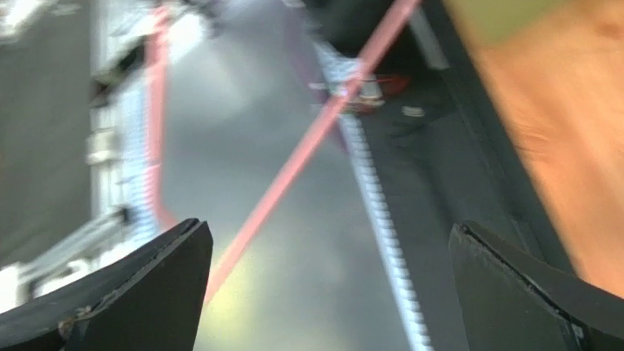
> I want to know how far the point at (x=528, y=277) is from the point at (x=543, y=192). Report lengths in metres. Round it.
~0.40 meters
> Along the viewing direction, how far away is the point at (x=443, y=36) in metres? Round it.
~0.57 meters
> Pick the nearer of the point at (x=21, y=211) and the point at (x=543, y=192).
The point at (x=543, y=192)
